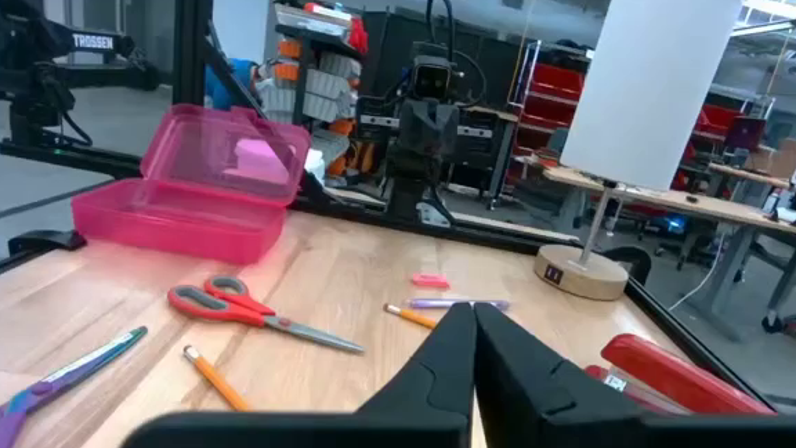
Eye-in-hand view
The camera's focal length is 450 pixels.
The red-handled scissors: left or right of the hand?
left
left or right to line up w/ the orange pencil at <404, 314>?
left
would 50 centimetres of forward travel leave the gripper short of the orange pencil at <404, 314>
No.
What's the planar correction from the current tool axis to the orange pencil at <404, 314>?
3.4 centimetres to the left and 18.6 centimetres down.
